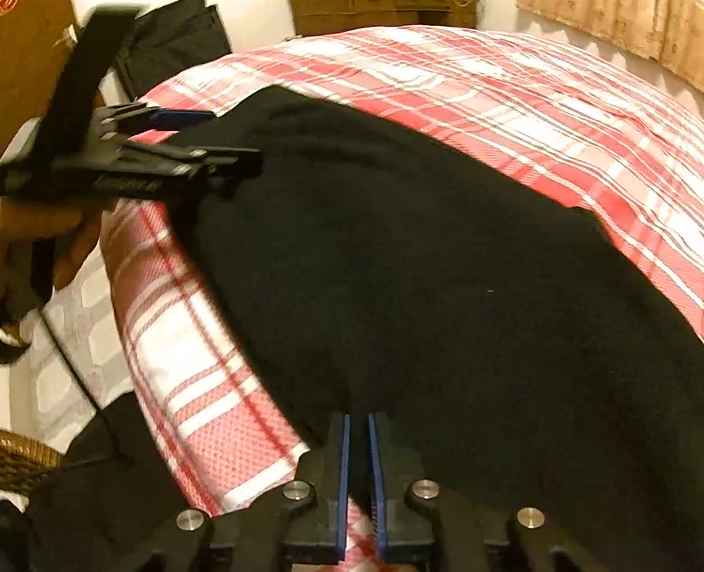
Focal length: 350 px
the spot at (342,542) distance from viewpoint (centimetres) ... 5.9
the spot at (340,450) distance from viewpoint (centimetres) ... 9.0
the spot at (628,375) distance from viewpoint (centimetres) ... 9.7
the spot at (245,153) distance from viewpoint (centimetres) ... 18.7
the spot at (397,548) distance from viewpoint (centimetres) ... 5.7
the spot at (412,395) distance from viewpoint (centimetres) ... 11.2
